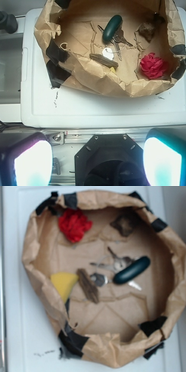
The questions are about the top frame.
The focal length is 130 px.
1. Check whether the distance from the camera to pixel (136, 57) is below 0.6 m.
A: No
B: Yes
B
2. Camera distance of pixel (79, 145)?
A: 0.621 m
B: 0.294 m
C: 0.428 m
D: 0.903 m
B
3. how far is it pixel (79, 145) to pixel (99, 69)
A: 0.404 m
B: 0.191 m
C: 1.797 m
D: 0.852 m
B
